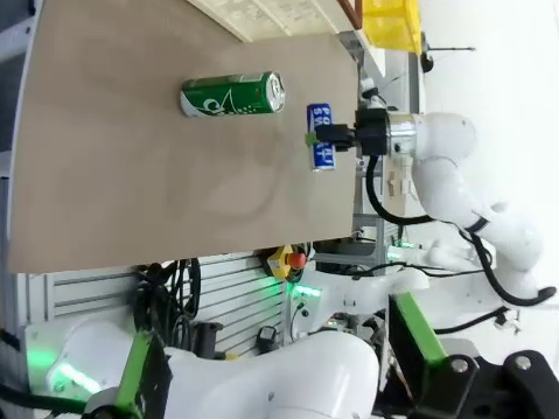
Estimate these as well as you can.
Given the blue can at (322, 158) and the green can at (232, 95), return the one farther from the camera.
The blue can.

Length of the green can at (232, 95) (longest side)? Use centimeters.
~14.1 cm.

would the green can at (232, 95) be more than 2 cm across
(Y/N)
Y.

